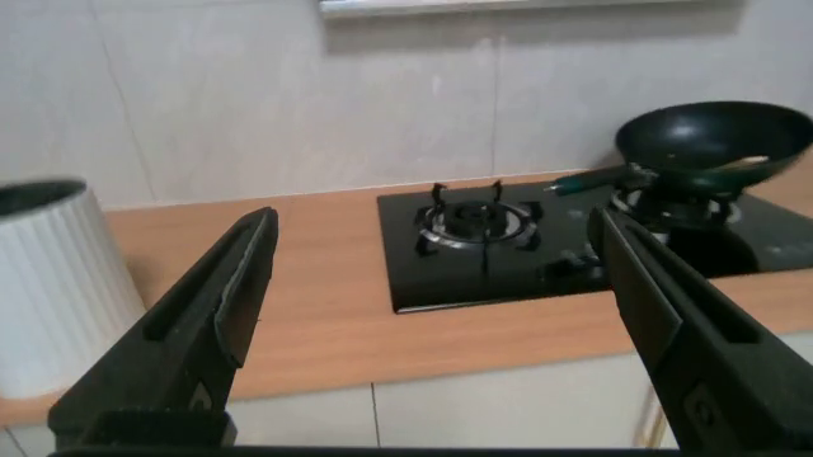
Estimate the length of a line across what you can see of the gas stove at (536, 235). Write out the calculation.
Actual span ≈ 71.4 cm
Opposite edges: (385, 252), (784, 208)
Apparent span = √((784 - 385)² + (252 - 208)²) = 401 px
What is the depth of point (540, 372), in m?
0.54
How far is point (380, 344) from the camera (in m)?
0.49
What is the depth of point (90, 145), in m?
0.90
